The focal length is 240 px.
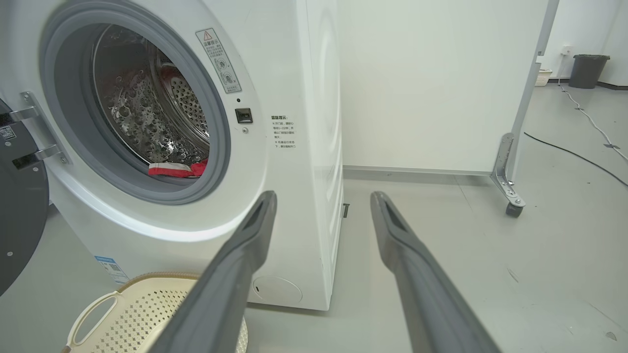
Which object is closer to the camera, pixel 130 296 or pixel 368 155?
pixel 130 296

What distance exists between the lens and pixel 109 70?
472 mm

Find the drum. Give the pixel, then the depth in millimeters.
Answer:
[141,108], 619 millimeters

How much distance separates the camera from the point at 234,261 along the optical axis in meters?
0.069

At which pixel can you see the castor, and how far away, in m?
(513, 209), 0.737 m

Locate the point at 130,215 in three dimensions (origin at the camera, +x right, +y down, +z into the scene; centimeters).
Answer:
(-35.5, 8.3, 47.2)

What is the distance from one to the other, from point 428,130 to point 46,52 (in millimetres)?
920

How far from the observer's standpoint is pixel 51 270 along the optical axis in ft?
2.289

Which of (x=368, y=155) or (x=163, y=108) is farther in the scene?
(x=368, y=155)

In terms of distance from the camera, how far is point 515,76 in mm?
672

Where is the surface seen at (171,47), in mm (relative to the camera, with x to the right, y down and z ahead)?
(-168, -153, 290)

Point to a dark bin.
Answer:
(588, 71)

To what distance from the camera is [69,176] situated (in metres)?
0.442

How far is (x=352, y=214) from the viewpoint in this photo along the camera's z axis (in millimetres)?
818

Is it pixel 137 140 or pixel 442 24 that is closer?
pixel 137 140

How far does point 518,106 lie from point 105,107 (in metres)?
1.064

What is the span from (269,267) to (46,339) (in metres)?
0.566

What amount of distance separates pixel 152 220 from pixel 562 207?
1.180 m

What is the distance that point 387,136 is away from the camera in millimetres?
858

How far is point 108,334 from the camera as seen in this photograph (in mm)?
432
